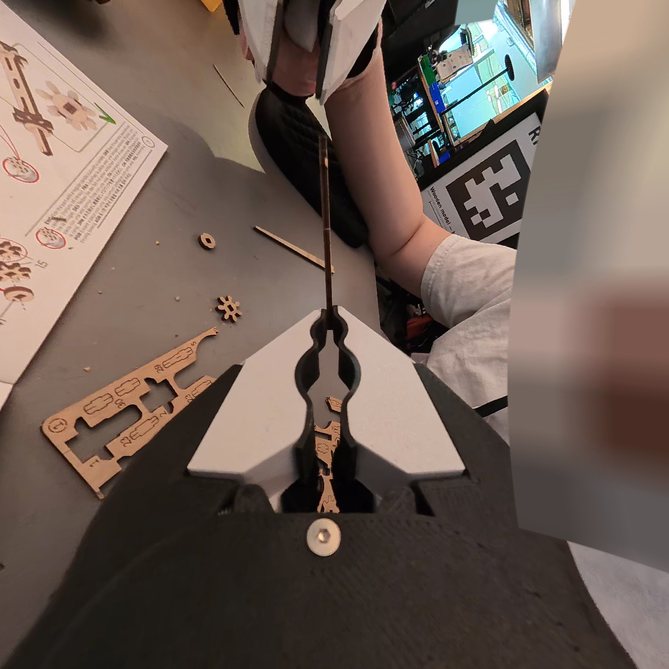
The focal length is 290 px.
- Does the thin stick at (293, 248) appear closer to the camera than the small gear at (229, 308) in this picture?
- no
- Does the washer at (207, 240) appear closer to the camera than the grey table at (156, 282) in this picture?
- no
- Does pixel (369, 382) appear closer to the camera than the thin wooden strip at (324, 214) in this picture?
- yes
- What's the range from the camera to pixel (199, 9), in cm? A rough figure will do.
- approx. 25 centimetres
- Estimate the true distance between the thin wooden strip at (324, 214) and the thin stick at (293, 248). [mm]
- approx. 125 millimetres
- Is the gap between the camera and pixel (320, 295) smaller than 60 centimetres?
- yes
